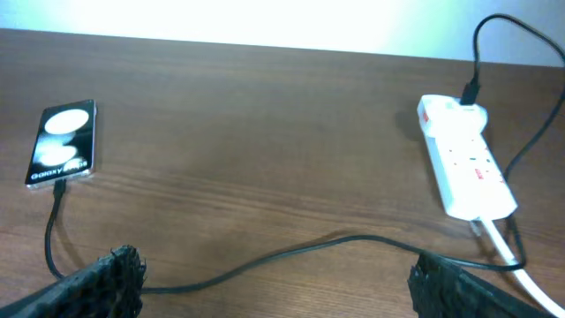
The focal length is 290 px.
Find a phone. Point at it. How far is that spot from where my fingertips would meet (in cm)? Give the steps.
Where the fingertips would meet: at (279, 263), depth ≈ 9.5 cm
Phone: at (62, 160), depth ≈ 35.2 cm
Ahead = object depth - fingertip depth = 35.2 - 9.5 = 25.7 cm
Right of the fingertips ≈ -26.9 cm
Down from the fingertips ≈ -3.2 cm
Straight-line distance = √(ahead² + right² + down²) = √(25.7² + (-26.9)² + (-3.2)²) = 37.3 cm
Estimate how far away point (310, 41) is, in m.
0.589
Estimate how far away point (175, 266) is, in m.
0.263
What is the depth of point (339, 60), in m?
0.564
